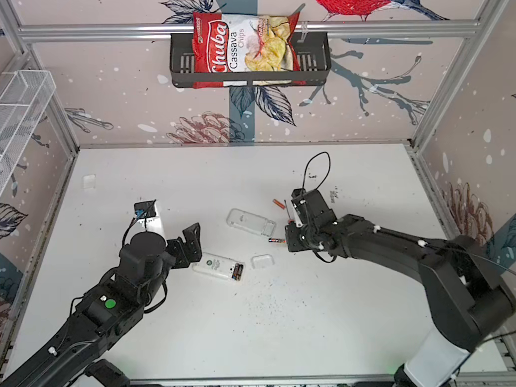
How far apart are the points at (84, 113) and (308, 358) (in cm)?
96.8
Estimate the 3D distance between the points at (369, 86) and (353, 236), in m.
0.645
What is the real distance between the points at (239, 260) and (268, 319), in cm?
16.5
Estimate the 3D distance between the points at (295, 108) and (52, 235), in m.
0.831
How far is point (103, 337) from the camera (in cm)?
51.7
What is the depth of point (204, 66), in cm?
89.7
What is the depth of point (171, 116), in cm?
120.6
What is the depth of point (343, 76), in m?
1.096
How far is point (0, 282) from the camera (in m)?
0.896
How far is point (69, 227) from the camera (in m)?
1.038
